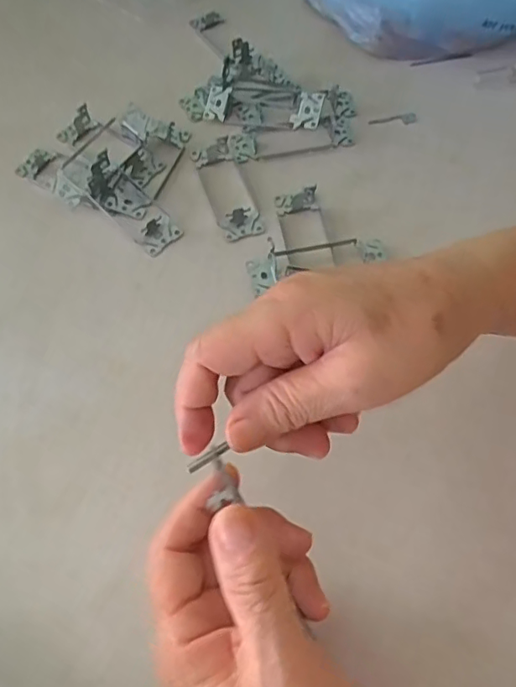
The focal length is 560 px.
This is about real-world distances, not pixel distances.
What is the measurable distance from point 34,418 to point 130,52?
1.255 feet

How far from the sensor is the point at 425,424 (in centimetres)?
35.7

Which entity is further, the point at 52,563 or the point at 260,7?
the point at 260,7

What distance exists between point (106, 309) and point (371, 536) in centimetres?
24.3

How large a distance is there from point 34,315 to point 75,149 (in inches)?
6.80

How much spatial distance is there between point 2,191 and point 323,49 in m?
0.34

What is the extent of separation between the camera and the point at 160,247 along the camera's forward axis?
43.6cm

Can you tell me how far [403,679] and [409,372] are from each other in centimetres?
18.3

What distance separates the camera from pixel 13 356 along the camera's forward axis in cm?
39.4

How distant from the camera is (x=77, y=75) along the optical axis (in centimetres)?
53.5

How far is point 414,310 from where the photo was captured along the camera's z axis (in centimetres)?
22.9

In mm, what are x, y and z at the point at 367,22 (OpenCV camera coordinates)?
(105, -308, 529)

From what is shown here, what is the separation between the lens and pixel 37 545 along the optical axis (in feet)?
1.09

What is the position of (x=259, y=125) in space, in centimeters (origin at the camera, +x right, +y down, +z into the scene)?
(0.2, -19.5, 49.5)

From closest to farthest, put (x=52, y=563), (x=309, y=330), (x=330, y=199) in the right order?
(x=309, y=330)
(x=52, y=563)
(x=330, y=199)

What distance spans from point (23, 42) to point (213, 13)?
0.640 ft

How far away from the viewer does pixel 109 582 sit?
32.2 centimetres

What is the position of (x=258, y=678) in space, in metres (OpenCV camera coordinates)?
(0.000, 0.125, 0.208)

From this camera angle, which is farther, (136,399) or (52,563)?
(136,399)

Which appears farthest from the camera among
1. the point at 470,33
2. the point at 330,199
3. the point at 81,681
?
the point at 470,33

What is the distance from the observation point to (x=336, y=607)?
31.7 centimetres

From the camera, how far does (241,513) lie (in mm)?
228

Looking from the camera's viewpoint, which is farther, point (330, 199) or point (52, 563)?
point (330, 199)
